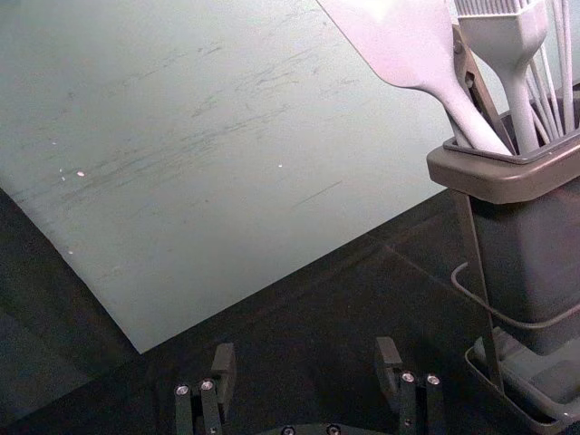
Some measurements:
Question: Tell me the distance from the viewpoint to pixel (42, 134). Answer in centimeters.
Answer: 56.4cm

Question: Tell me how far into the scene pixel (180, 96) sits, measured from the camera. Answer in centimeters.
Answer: 61.1cm

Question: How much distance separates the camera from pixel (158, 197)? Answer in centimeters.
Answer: 64.8cm

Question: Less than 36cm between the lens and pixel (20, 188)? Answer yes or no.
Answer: No

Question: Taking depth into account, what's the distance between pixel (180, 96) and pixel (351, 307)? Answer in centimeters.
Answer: 46.3cm

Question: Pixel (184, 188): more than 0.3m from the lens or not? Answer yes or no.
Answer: Yes

